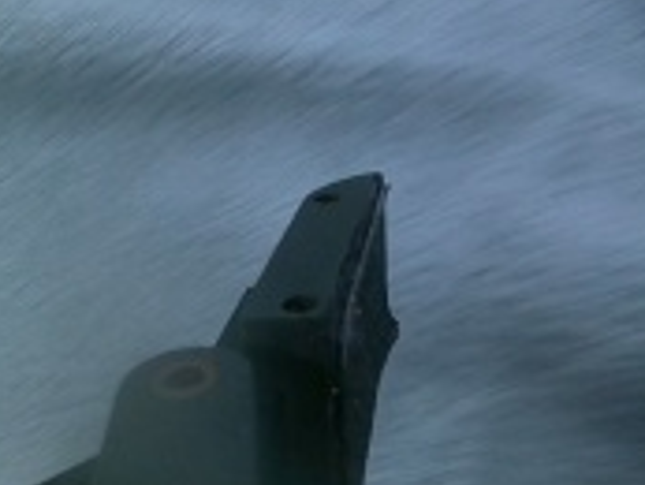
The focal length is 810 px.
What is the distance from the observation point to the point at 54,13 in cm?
21.8

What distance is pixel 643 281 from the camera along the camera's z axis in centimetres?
14.0

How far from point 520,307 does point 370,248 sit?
2.47 inches

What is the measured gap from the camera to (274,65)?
195 mm

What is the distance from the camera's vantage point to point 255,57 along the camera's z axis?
19.7 cm

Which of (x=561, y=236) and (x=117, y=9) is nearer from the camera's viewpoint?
(x=561, y=236)

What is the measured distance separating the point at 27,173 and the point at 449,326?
0.113 m

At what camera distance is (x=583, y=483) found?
0.134 m

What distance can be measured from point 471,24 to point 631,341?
86 millimetres

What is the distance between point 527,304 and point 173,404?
9.2 cm

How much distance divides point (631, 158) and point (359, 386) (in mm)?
97

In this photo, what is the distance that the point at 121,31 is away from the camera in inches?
8.24

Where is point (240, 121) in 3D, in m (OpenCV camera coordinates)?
(-0.018, -0.029, 0.196)

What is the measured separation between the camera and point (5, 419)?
17.9 centimetres

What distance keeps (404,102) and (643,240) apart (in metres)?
0.064

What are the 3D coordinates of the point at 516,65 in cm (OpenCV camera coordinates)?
(4.3, -3.9, 17.3)

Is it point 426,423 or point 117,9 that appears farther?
point 117,9

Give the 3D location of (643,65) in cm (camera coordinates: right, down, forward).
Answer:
(6.9, -3.8, 16.5)

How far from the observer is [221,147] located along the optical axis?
195 millimetres

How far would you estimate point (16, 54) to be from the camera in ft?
0.713
